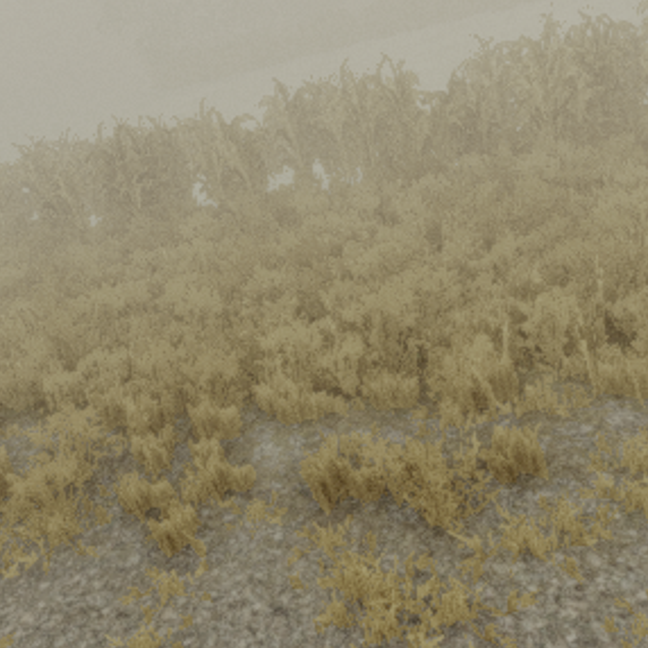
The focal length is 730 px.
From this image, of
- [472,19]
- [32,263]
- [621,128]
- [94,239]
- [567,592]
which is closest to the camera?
[567,592]

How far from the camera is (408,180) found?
10.7 meters

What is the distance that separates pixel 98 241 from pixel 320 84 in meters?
4.79

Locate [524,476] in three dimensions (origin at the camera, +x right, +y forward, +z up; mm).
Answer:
(1211, 4915, -925)

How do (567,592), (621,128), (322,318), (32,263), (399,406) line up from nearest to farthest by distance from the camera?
(567,592) < (399,406) < (322,318) < (621,128) < (32,263)

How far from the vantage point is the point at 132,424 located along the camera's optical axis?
19.7 feet

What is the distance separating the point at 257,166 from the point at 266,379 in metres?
6.99

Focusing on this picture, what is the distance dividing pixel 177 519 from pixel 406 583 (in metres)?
1.51

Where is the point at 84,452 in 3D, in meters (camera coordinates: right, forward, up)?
(-1.98, 5.83, -1.03)

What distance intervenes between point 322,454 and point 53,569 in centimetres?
205

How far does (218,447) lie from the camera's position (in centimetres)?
564

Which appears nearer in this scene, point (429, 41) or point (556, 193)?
point (556, 193)

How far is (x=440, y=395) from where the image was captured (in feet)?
18.6

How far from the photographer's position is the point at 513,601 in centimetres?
399

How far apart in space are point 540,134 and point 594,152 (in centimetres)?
121

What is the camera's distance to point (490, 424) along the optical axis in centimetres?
549

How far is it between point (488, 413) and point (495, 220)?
344 centimetres

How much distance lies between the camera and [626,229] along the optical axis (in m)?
7.41

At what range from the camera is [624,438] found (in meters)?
5.07

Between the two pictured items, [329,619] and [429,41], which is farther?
[429,41]

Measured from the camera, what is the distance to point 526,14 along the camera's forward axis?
2916 cm

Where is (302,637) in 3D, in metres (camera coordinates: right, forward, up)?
(-0.15, 4.12, -1.67)

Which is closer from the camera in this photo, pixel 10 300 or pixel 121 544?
pixel 121 544
